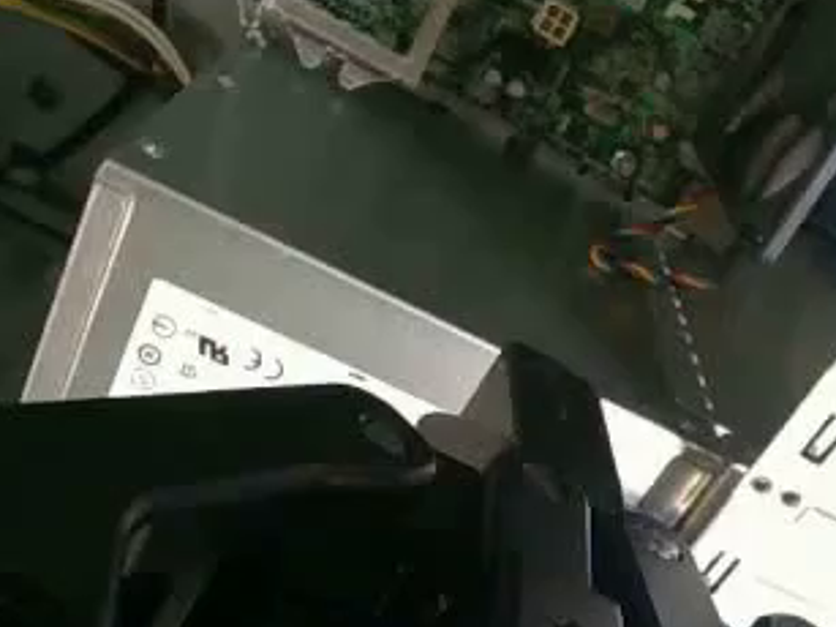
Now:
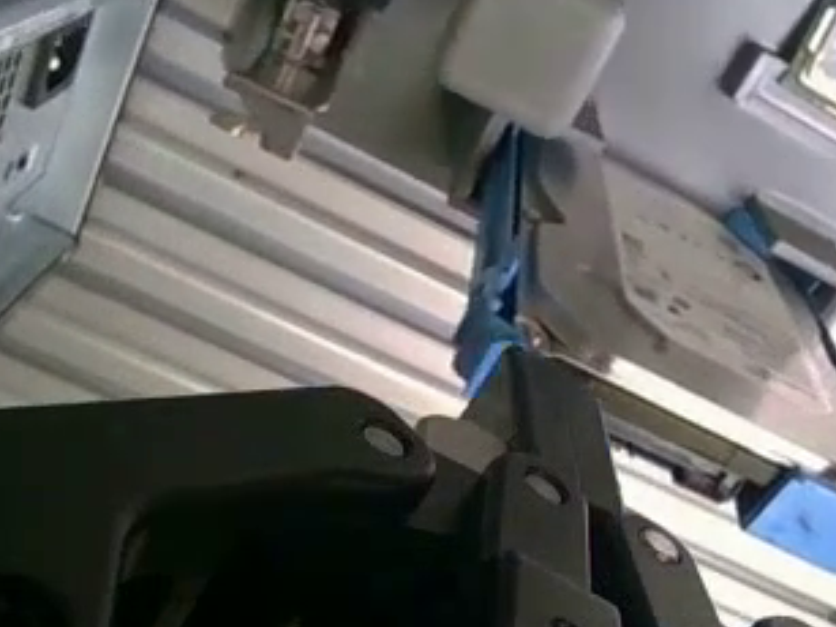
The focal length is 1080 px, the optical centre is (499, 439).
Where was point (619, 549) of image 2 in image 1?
on the gripper
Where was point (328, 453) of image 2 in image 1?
on the gripper
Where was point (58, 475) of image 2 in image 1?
on the gripper
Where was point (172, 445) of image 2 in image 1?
on the gripper
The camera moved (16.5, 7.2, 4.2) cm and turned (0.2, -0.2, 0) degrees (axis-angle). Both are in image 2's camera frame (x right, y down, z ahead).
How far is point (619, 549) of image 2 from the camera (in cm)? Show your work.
Same point in image 1: it moves with the camera, so can't triangulate
Depth by eye ≈ 11.8 cm
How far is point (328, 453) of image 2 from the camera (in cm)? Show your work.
Same point in image 1: it moves with the camera, so can't triangulate
Depth by eye ≈ 10.2 cm
